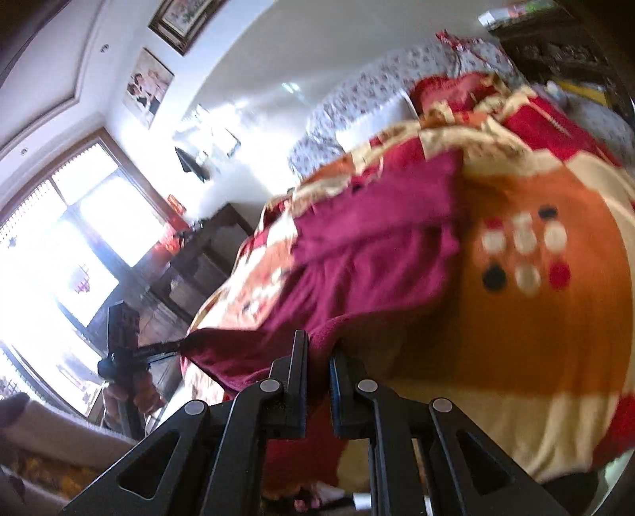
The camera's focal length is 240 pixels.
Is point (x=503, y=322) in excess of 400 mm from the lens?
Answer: nope
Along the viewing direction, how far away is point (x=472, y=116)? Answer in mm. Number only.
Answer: 453
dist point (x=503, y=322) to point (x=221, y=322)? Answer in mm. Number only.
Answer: 601
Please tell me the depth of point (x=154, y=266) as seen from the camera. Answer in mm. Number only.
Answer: 2247
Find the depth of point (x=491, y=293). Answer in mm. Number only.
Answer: 187
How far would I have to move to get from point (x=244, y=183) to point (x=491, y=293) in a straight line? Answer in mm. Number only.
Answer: 2043
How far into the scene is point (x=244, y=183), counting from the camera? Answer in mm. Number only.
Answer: 1915
